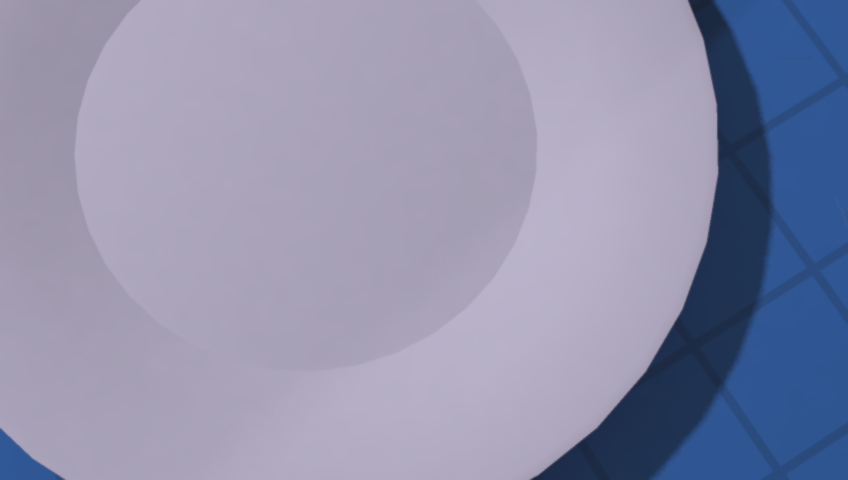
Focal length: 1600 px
What distance is there between the point at (26, 207) and the point at (669, 192)?
A. 36 cm
B. 18 cm
C. 9 cm
D. 70 cm
B.

Between the point at (258, 227) and the point at (193, 296), how far is it? A rough figure will do.
3 cm

What's the camera depth reading for the point at (400, 70)?
A. 48 cm
B. 29 cm
A.

Check whether the distance from the camera to the point at (695, 62) exceeds 20 cm.
A. No
B. Yes
B.

the depth at the point at (244, 267)?
A. 94 cm
B. 46 cm
C. 66 cm
B.

depth from camera for the point at (26, 207)
A. 46 cm
B. 95 cm
C. 66 cm
D. 137 cm
A.

Now find how far the point at (695, 62) is from the point at (244, 267).
A. 4 cm
B. 7 cm
C. 14 cm
D. 2 cm
C.

